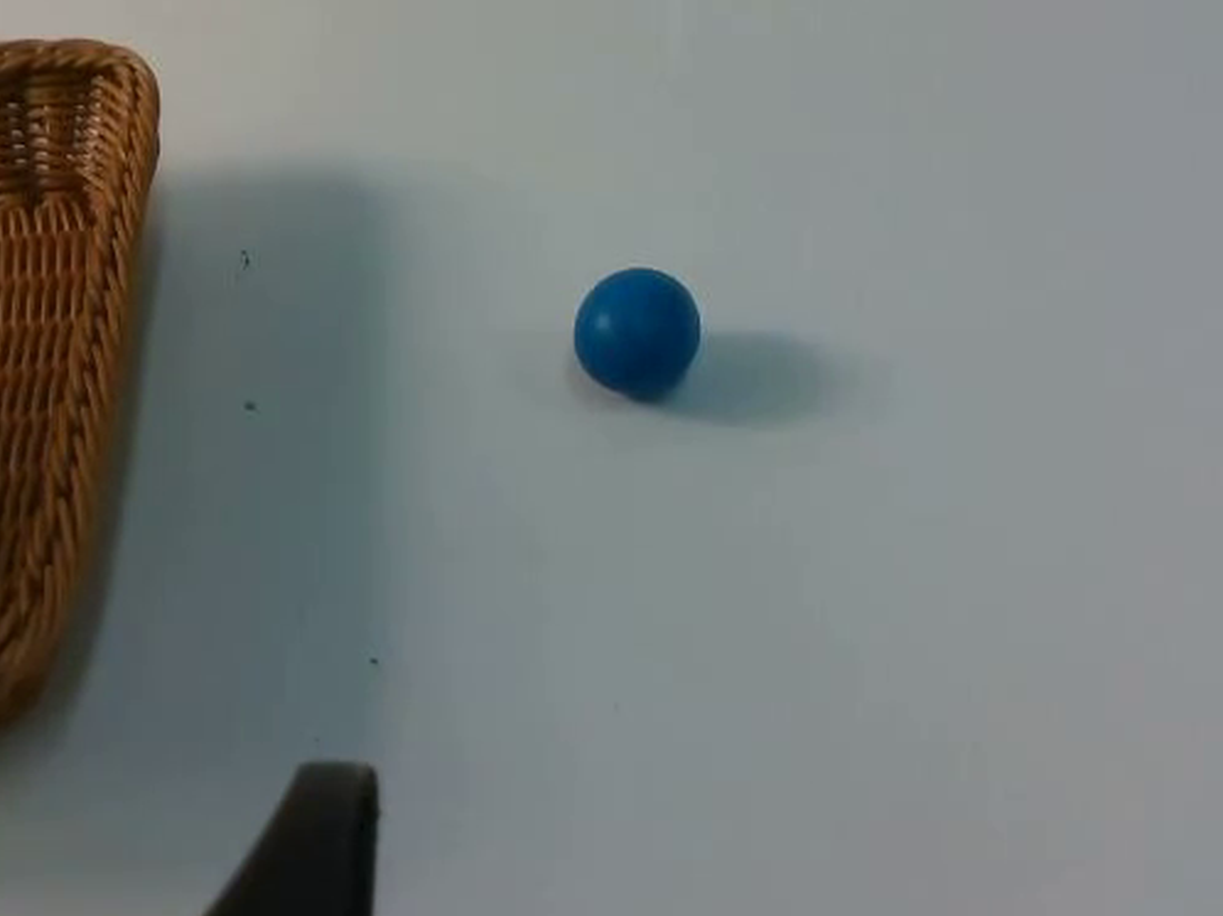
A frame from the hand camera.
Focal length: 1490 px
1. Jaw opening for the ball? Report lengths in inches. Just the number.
1.7
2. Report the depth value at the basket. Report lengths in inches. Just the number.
20.0
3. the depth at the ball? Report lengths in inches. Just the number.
19.1
